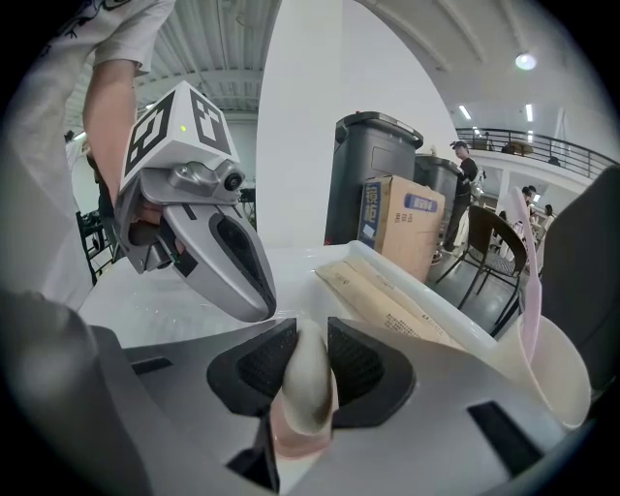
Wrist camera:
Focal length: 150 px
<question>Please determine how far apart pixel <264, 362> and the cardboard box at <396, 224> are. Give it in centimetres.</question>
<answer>about 67.9 cm</answer>
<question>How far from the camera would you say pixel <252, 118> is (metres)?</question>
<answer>about 2.536 m</answer>
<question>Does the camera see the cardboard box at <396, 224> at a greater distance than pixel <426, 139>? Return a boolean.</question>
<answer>false</answer>
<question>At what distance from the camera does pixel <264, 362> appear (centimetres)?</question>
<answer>about 6.3 cm</answer>
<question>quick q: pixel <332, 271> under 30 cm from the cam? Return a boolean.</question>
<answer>true</answer>
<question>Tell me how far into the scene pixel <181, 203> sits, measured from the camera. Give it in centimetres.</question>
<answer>about 7.6 cm</answer>
